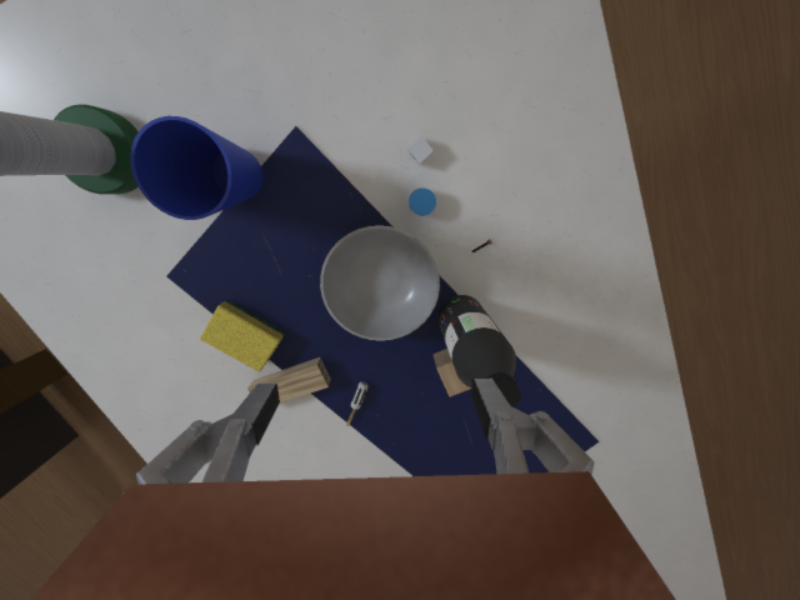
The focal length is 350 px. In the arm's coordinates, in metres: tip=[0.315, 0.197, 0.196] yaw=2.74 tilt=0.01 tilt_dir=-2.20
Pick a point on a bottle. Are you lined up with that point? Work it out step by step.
Bottle: at (478, 345)
Where the gripper would land: (384, 266)
Offset right in the image: about 0.089 m
Offset up in the image: about -0.047 m
Image right, in the arm's axes = (cos(yaw), sin(yaw)) = (cos(2.74), sin(2.74)) = (-0.920, 0.391)
Image up, in the arm's axes = (-sin(yaw), cos(yaw)) = (-0.391, -0.920)
Move = offset right * image right + offset up * image up = 0.089 * (-0.920, 0.391) + (-0.047) * (-0.391, -0.920) = (-0.064, 0.078) m
New position = tip + move = (0.315, 0.197) + (-0.064, 0.078) = (0.251, 0.275) m
Distance to move = sqrt((-0.064)^2 + 0.078^2) = 0.101 m
Lined up (within 0.02 m)? 0.101 >= 0.02, so no
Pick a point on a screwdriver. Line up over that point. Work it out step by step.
Screwdriver: at (358, 399)
Where the gripper would land: (384, 266)
Offset right in the image: about -0.041 m
Offset up in the image: about -0.186 m
Image right, in the arm's axes = (cos(yaw), sin(yaw)) = (cos(2.74), sin(2.74)) = (-0.920, 0.391)
Image up, in the arm's axes = (-sin(yaw), cos(yaw)) = (-0.391, -0.920)
Move = offset right * image right + offset up * image up = -0.041 * (-0.920, 0.391) + (-0.186) * (-0.391, -0.920) = (0.110, 0.155) m
New position = tip + move = (0.315, 0.197) + (0.110, 0.155) = (0.425, 0.352) m
Distance to move = sqrt(0.110^2 + 0.155^2) = 0.190 m
Already lined up (within 0.02 m)? 0.190 >= 0.02, so no
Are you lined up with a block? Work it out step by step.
Block: at (420, 150)
Where the gripper would land: (384, 266)
Offset right in the image: about 0.043 m
Offset up in the image: about 0.134 m
Image right, in the arm's axes = (cos(yaw), sin(yaw)) = (cos(2.74), sin(2.74)) = (-0.920, 0.391)
Image up, in the arm's axes = (-sin(yaw), cos(yaw)) = (-0.391, -0.920)
Move = offset right * image right + offset up * image up = 0.043 * (-0.920, 0.391) + 0.134 * (-0.391, -0.920) = (-0.092, -0.106) m
New position = tip + move = (0.315, 0.197) + (-0.092, -0.106) = (0.223, 0.091) m
Distance to move = sqrt((-0.092)^2 + (-0.106)^2) = 0.140 m
Lined up (within 0.02 m)? 0.140 >= 0.02, so no
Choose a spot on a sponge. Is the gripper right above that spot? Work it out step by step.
Sponge: at (241, 335)
Where the gripper would land: (384, 266)
Offset right in the image: about -0.181 m
Offset up in the image: about -0.081 m
Image right, in the arm's axes = (cos(yaw), sin(yaw)) = (cos(2.74), sin(2.74)) = (-0.920, 0.391)
Image up, in the arm's axes = (-sin(yaw), cos(yaw)) = (-0.391, -0.920)
Move = offset right * image right + offset up * image up = -0.181 * (-0.920, 0.391) + (-0.081) * (-0.391, -0.920) = (0.198, 0.004) m
New position = tip + move = (0.315, 0.197) + (0.198, 0.004) = (0.513, 0.201) m
Distance to move = sqrt(0.198^2 + 0.004^2) = 0.198 m
Lined up (within 0.02 m)? 0.198 >= 0.02, so no
